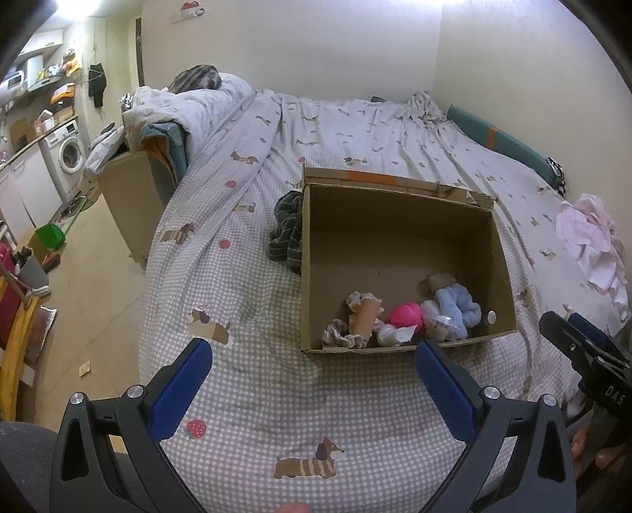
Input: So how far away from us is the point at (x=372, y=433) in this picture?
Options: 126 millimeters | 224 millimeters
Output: 224 millimeters
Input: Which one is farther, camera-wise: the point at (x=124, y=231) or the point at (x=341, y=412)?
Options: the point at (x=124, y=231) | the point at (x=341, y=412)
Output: the point at (x=124, y=231)
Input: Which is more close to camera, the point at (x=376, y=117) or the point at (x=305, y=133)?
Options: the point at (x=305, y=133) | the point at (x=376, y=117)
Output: the point at (x=305, y=133)
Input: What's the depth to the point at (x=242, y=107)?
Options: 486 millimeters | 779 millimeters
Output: 779 millimeters
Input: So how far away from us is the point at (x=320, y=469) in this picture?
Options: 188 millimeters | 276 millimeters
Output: 188 millimeters
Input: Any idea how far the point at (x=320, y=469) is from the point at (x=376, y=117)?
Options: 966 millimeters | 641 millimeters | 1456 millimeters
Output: 1456 millimeters
